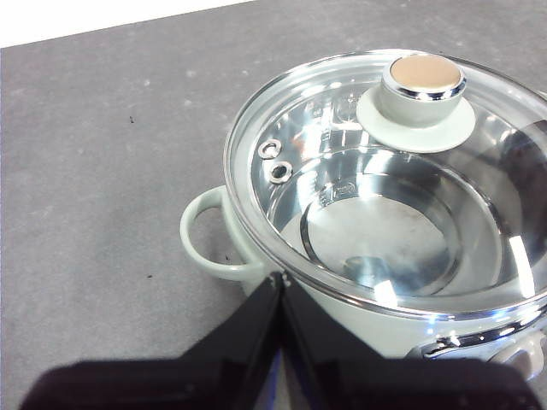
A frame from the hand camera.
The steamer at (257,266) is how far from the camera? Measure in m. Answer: 0.230 m
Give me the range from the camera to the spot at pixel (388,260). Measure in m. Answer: 0.346 m
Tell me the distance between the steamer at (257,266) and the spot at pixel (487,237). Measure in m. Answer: 0.209 m
